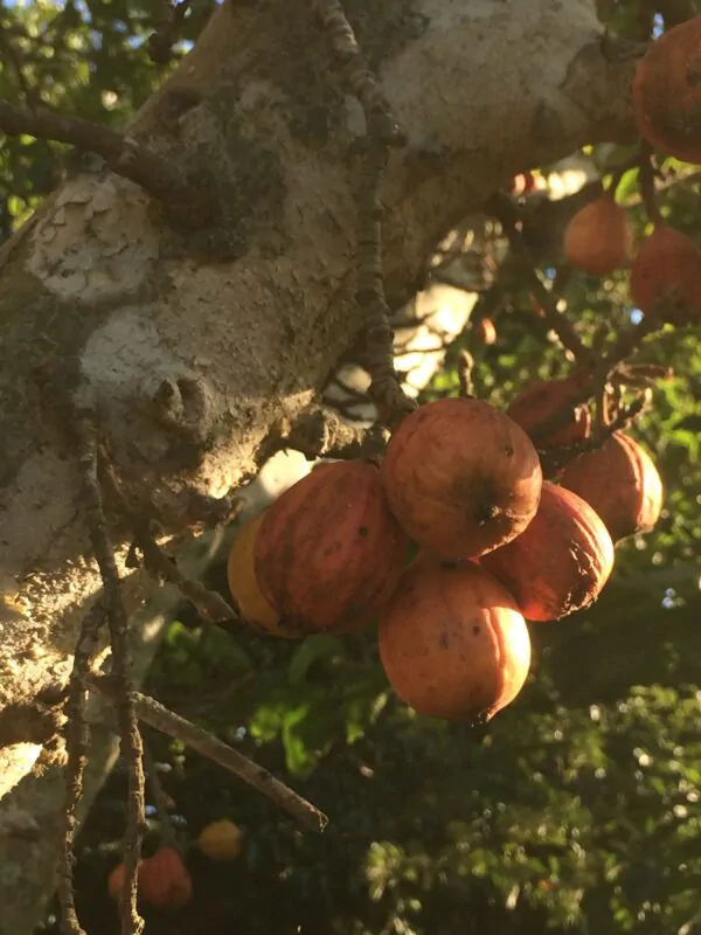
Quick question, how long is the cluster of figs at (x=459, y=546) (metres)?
around 0.108 m
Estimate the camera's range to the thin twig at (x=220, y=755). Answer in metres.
I'd say 0.315 m.
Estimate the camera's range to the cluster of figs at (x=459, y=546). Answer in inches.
It's about 14.0 in away.
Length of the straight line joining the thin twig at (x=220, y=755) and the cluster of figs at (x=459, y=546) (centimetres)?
Around 7.9 cm, point to point.
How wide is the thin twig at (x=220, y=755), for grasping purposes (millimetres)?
Looks like 4 mm.
